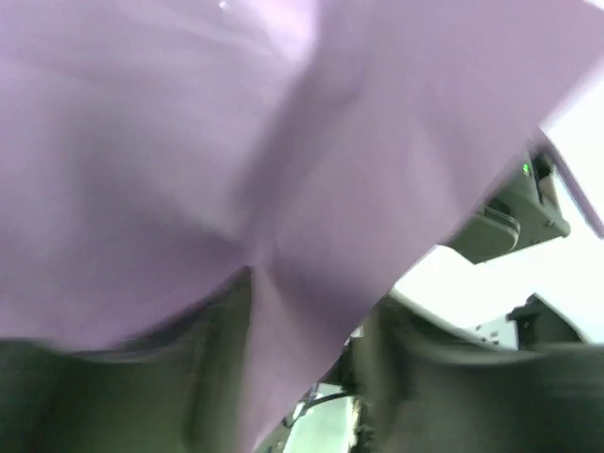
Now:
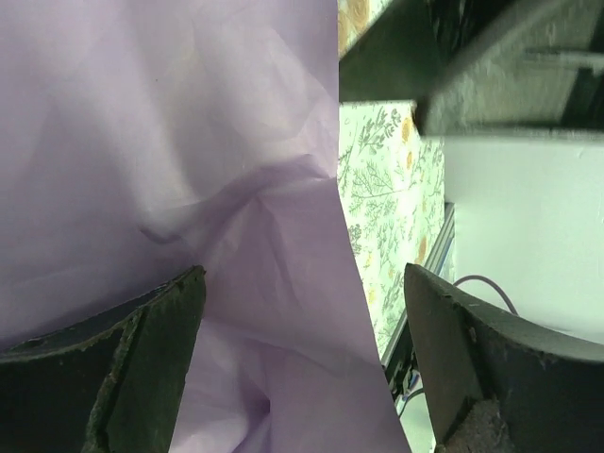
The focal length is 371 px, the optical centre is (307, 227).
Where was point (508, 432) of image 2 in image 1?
on the gripper
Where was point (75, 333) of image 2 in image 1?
on the gripper
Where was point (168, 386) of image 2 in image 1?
on the gripper
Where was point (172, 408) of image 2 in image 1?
on the gripper
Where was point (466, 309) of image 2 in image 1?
on the gripper
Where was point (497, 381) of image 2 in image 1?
on the gripper
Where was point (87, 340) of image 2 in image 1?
on the gripper
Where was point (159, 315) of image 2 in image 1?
on the gripper
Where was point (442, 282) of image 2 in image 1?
on the gripper
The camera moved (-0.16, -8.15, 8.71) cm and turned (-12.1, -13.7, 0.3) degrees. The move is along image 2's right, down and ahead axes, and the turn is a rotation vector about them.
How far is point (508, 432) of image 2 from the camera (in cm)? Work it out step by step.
Same point in image 1: it moves with the camera, so can't triangulate
Depth: about 7.4 cm
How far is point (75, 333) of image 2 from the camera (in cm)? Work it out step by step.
Same point in image 1: it moves with the camera, so can't triangulate
Depth: about 8.2 cm
